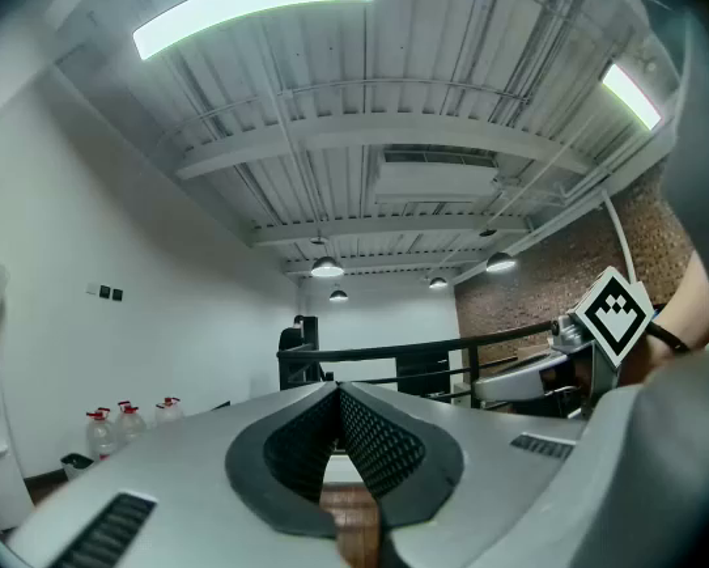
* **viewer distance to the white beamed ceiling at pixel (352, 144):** 1.6 metres
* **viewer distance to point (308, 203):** 2.8 metres
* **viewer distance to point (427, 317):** 5.5 metres
